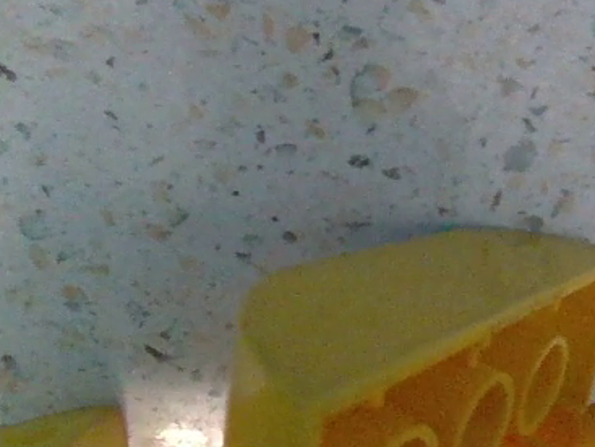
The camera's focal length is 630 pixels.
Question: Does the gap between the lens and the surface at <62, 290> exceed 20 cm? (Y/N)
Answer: N.

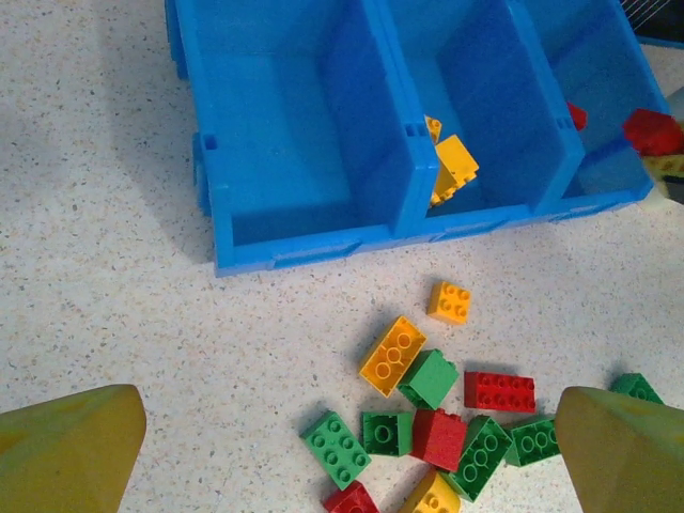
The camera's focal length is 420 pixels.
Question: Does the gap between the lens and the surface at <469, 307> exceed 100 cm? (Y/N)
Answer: N.

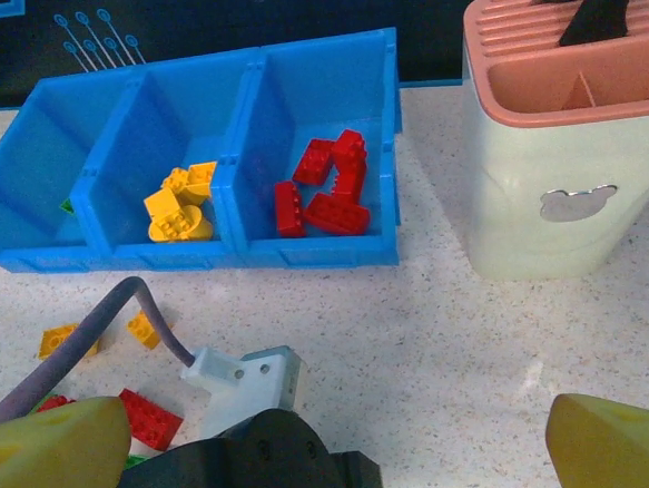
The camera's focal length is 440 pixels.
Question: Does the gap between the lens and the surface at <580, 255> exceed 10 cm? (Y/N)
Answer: Y.

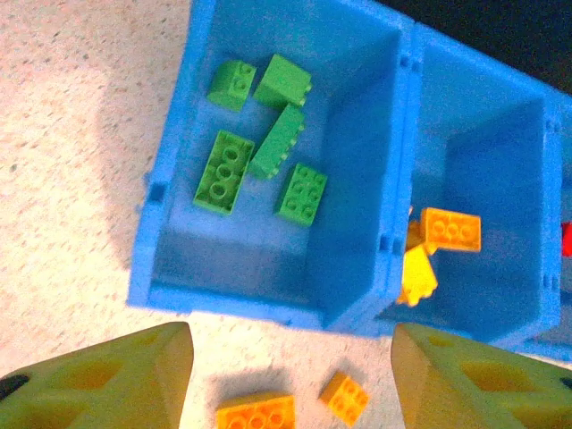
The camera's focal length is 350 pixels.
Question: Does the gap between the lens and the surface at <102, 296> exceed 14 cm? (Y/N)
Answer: Y.

